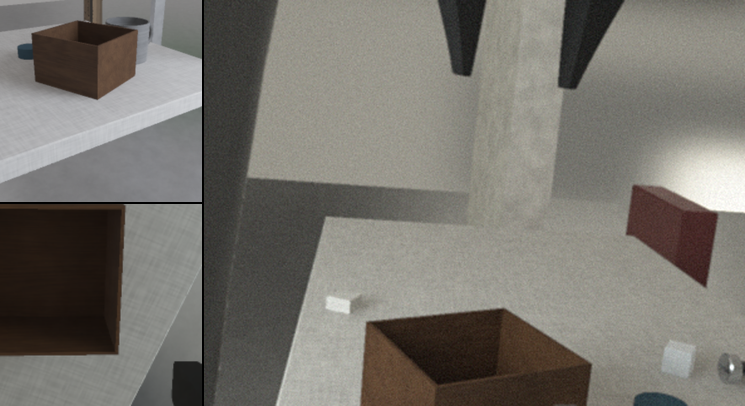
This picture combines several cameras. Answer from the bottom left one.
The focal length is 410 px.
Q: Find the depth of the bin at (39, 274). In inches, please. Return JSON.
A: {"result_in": 15.7}
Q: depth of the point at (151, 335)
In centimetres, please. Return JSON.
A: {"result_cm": 43.9}
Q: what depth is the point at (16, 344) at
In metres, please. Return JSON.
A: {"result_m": 0.351}
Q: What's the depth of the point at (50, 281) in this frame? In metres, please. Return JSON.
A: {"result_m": 0.404}
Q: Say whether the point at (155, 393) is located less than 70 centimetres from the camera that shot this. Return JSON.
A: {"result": false}
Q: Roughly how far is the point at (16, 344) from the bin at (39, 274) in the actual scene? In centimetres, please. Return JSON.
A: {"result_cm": 8.1}
